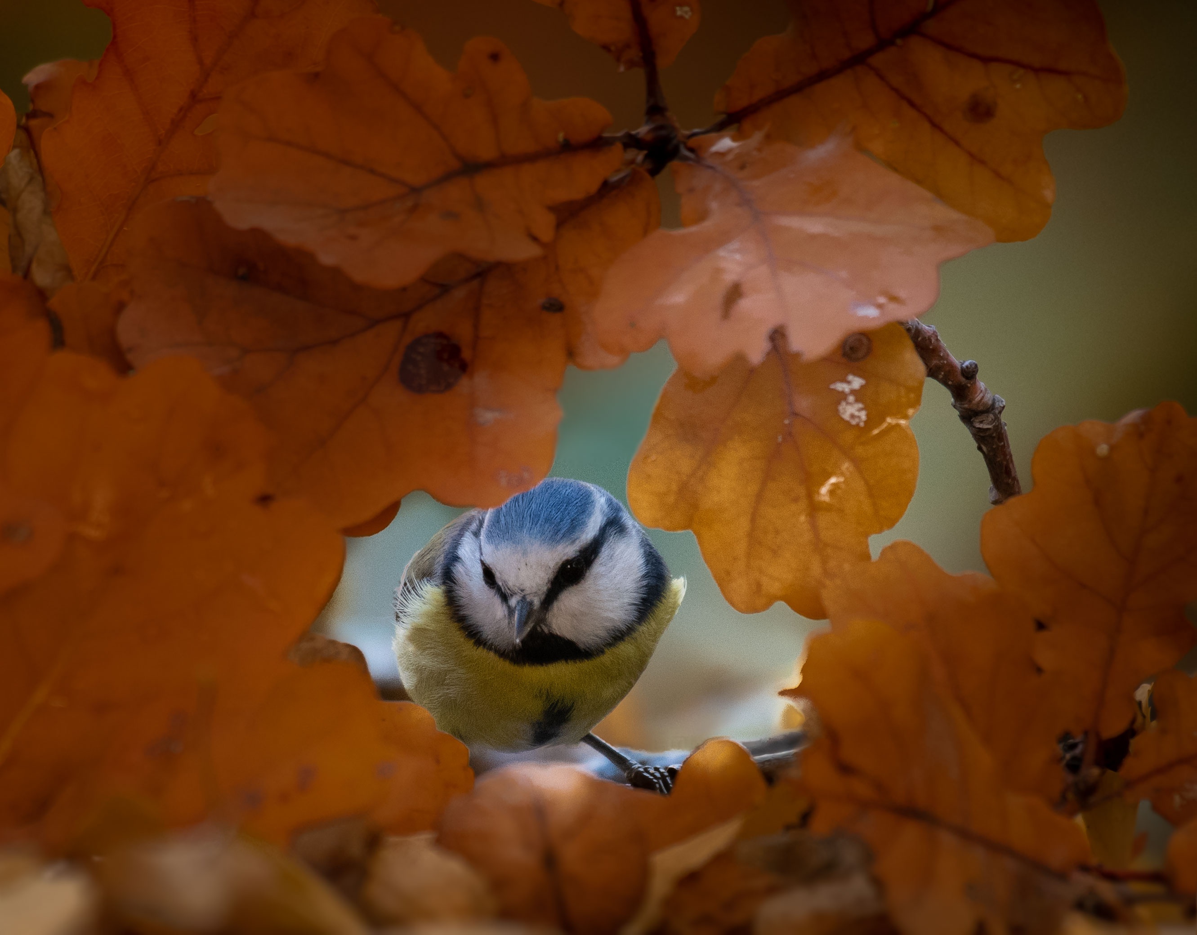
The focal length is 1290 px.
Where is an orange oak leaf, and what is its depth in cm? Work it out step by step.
Location: (382, 352)
Edges: (123, 338), (617, 362)
Apparent span = √((617 - 123)² + (362 - 338)²) = 495 px
Real span ≈ 6.7 cm
Distance = focal length · real span / apparent span = 1290 · 6.7 / 495 = 17.5 cm
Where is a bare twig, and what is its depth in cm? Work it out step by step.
Location: (971, 408)
Edges: (921, 322), (1019, 492)
Apparent span = √((1019 - 921)² + (492 - 322)²) = 196 px
Real span ≈ 3.2 cm
Distance = focal length · real span / apparent span = 1290 · 3.2 / 196 = 21.1 cm
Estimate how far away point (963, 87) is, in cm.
18.3
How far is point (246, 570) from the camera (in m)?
0.163
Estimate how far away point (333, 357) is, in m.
0.176
